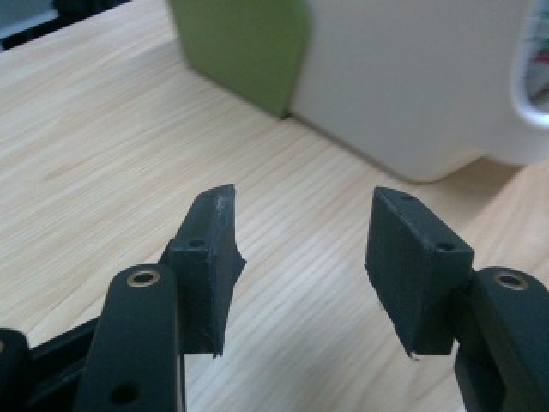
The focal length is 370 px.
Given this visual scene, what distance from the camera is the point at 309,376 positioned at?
133 millimetres

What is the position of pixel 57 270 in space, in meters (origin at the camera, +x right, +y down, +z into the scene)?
(-0.106, 0.031, 0.179)

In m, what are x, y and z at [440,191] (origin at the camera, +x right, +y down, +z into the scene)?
(0.081, -0.007, 0.184)

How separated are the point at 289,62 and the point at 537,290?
0.535ft

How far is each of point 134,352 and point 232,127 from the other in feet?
0.654

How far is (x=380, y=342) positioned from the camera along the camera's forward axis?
0.139 metres

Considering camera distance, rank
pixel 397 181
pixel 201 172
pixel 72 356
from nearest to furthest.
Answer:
pixel 72 356, pixel 397 181, pixel 201 172

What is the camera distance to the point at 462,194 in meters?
0.181

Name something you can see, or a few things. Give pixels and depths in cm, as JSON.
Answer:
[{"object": "white tray wall", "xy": [404, 84], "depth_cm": 15.5}, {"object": "green sleeve", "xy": [241, 43], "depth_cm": 22.2}]

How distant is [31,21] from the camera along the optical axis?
4.820ft

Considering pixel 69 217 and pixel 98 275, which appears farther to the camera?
pixel 69 217

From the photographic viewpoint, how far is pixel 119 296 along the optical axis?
0.067 meters

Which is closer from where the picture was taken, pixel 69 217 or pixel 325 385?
pixel 325 385

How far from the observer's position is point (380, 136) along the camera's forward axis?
0.607 feet

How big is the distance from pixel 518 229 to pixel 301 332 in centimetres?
10.7

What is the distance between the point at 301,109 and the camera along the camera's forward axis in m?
0.221

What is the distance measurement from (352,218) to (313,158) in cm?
4.8

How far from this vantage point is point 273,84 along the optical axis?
0.219 meters
